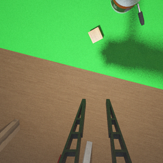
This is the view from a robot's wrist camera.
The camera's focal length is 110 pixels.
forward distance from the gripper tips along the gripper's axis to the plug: 7.2 inches
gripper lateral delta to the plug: right 3.8 inches
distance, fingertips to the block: 6.7 inches
